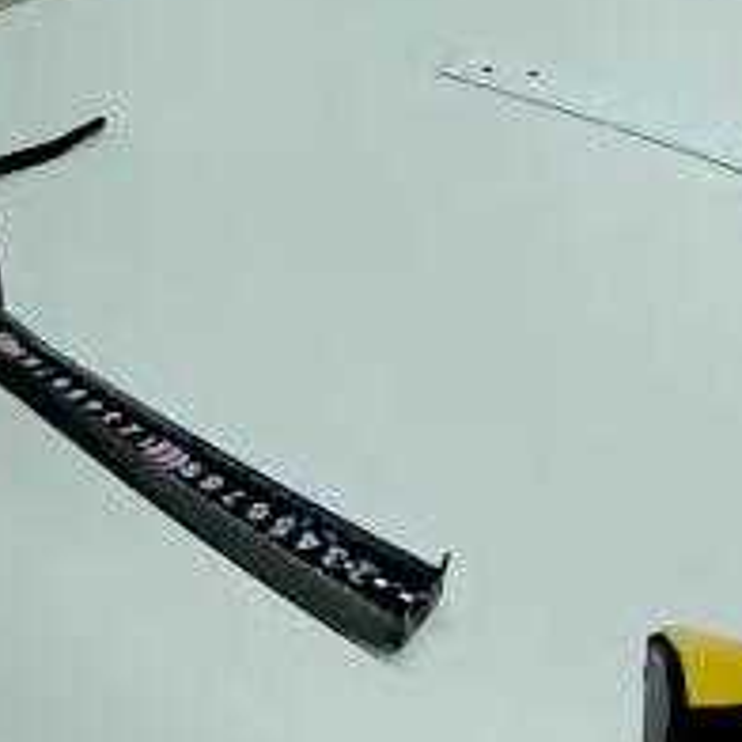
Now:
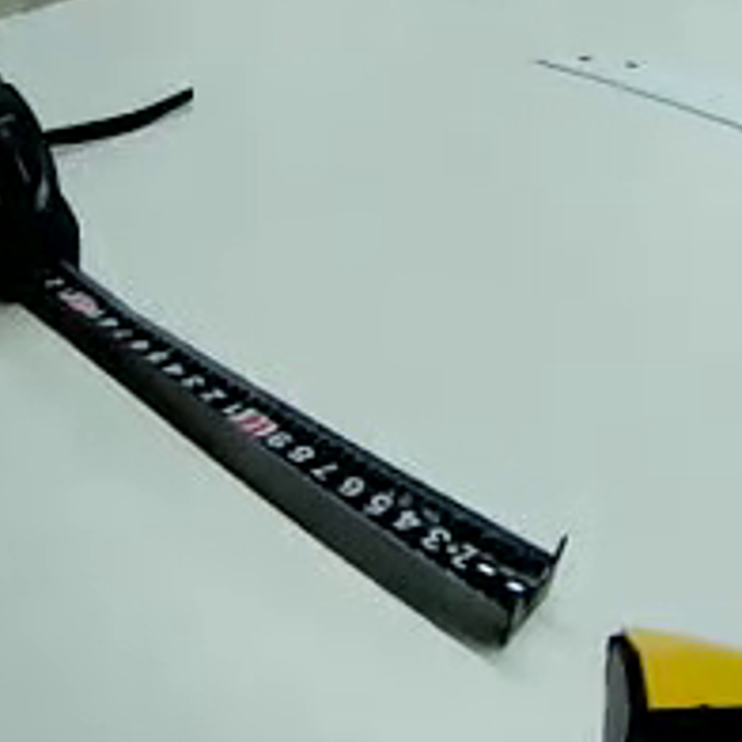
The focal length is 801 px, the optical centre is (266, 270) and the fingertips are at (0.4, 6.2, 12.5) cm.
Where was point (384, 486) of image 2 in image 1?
[286, 510]
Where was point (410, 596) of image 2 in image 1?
[314, 609]
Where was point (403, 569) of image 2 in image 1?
[305, 585]
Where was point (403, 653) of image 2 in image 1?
[310, 661]
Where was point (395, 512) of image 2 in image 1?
[297, 534]
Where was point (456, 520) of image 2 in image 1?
[352, 539]
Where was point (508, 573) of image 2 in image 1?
[400, 586]
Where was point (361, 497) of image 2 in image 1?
[266, 521]
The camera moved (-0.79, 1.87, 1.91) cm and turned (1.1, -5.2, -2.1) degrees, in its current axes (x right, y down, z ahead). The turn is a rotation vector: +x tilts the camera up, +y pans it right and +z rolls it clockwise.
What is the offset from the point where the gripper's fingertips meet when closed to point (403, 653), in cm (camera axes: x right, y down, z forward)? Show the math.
Match in image 1: (310, 661)
Lens distortion: too large to triangulate
Depth by eye ≈ 18.4 cm
Right of the camera ≈ 3.5 cm
Down from the camera ≈ 9.7 cm
From the fingertips = (right, down, depth) − fingertips = (3.5, 9.7, 18.4) − (0.4, 6.2, 12.5) = (3.1, 3.5, 5.9) cm
Would the fingertips close on that exact spot? no
